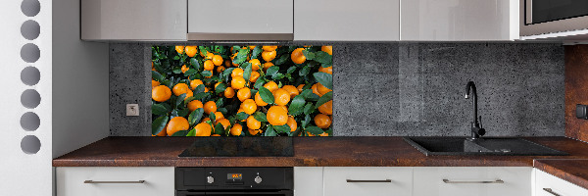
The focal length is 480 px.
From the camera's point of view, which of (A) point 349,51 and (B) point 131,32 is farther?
(A) point 349,51

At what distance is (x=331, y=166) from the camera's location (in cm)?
194

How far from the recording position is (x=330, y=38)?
2207 mm

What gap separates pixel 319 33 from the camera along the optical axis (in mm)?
2199

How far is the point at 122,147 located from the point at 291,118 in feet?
2.86

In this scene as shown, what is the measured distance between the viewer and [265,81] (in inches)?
102

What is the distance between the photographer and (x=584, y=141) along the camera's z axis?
239 centimetres

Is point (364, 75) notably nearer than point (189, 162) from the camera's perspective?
No

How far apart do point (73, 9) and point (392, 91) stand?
5.30ft

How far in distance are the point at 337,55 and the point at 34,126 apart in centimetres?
148

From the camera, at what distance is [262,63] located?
259 centimetres

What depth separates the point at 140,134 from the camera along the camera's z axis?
2615 mm

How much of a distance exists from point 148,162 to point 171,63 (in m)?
0.80

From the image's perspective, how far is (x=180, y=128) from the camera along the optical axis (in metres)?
2.59

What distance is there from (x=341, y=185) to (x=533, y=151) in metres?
0.92

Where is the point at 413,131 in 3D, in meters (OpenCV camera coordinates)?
(0.64, 0.18, 2.60)

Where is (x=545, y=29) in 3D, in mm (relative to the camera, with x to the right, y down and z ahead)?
(1027, -278, 1968)

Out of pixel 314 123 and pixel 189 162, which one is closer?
pixel 189 162

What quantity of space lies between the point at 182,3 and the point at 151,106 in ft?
2.23

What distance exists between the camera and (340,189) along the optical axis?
77.0 inches

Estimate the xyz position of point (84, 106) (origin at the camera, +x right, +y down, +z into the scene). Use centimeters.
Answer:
(-99, 4, 228)
